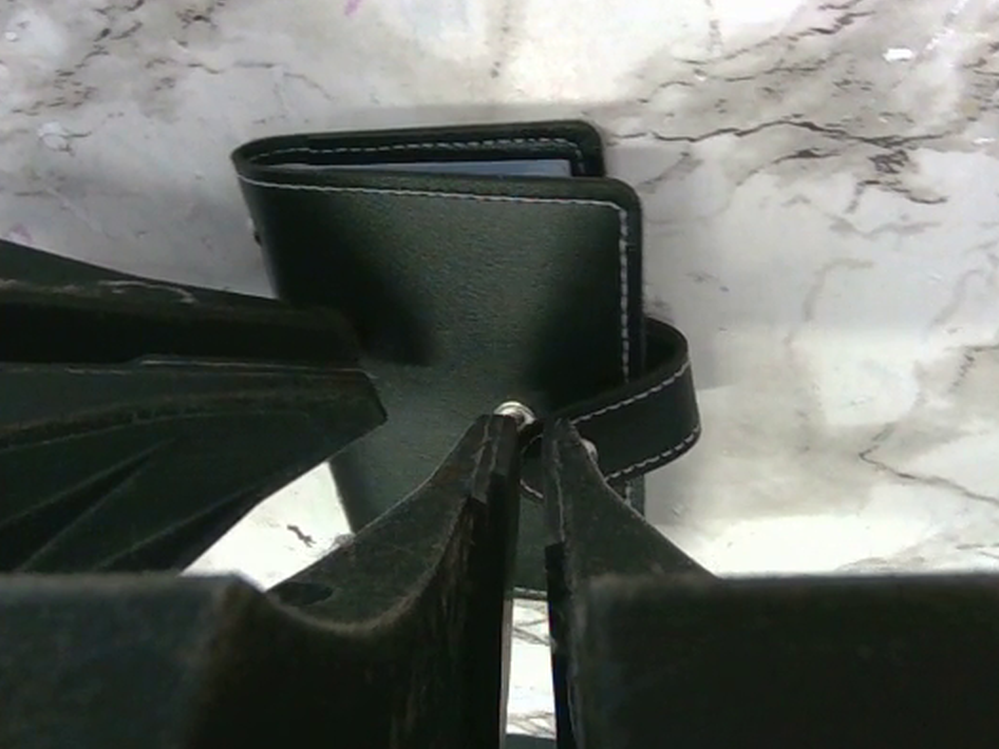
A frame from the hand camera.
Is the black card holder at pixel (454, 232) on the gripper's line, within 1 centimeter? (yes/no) No.
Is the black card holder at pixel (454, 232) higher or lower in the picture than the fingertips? Higher.
